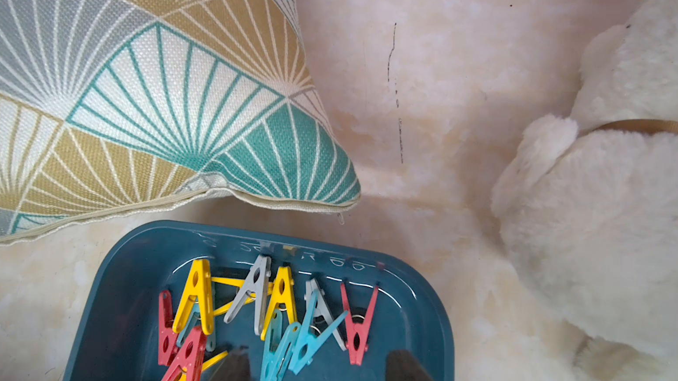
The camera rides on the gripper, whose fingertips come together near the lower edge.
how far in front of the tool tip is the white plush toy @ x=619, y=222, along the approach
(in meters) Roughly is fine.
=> about 0.06 meters
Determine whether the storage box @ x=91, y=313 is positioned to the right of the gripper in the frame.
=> no
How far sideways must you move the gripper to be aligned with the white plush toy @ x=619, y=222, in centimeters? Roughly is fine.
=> right: 15 centimeters
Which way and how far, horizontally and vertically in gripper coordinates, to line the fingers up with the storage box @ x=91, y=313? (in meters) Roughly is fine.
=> left: 0.16 meters; down: 0.07 meters
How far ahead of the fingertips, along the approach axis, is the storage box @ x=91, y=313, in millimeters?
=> about 92 millimeters
